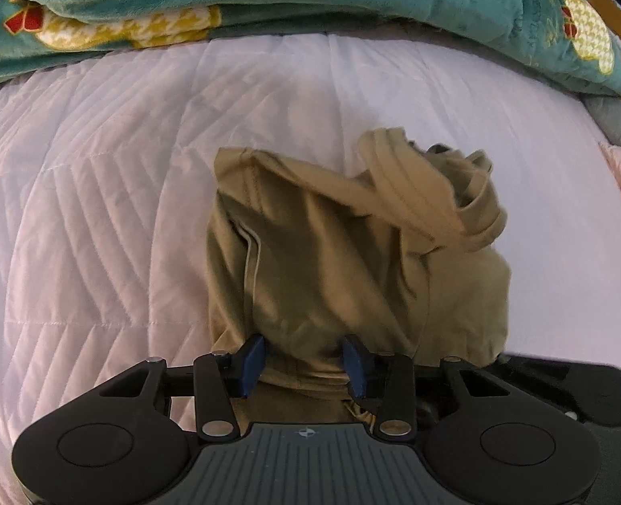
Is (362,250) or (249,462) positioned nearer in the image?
(249,462)

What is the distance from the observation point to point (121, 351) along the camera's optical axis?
13.4 centimetres

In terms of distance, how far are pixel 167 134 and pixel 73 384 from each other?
0.596ft

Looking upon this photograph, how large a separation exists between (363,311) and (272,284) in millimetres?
43

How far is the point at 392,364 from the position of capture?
8.8 cm

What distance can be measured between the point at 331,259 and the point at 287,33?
0.288 m

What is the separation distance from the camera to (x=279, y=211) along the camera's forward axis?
13.9cm

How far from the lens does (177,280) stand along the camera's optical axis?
0.156m

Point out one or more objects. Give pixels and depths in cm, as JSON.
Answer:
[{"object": "khaki garment", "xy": [344, 252], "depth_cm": 13.7}, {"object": "pale quilted bedspread", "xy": [91, 191], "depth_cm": 16.3}, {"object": "teal plush blanket", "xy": [311, 11], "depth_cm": 24.7}]

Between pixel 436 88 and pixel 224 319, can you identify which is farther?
pixel 436 88

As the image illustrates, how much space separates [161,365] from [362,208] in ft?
0.359

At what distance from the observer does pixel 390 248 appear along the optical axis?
147mm

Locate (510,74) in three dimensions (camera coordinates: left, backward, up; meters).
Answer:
(-0.391, -0.404, 0.351)

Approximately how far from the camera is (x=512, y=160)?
0.276 m

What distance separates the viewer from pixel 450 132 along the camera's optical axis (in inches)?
10.27

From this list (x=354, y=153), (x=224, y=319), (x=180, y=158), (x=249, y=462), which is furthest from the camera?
(x=354, y=153)

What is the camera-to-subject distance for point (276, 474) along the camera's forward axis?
0.043m

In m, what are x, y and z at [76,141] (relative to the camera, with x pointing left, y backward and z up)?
(0.189, -0.173, 0.092)
